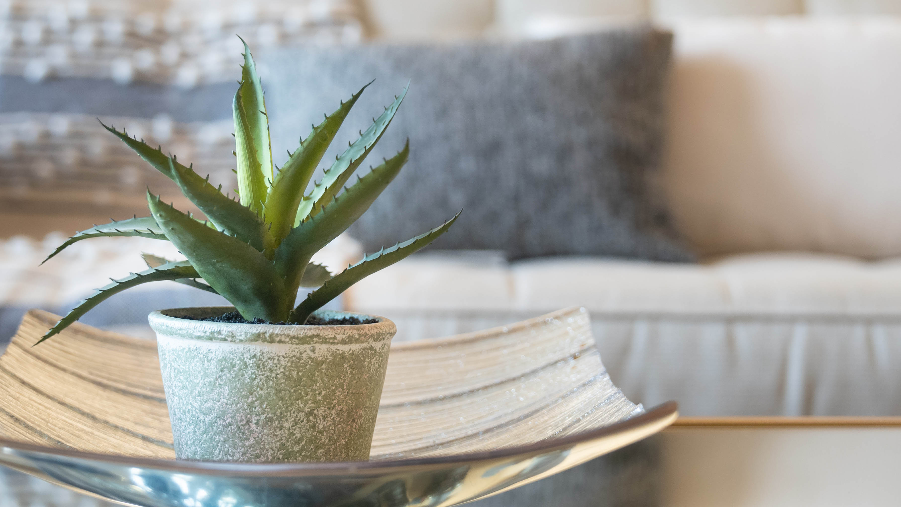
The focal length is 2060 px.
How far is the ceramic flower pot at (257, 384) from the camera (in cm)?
83.6
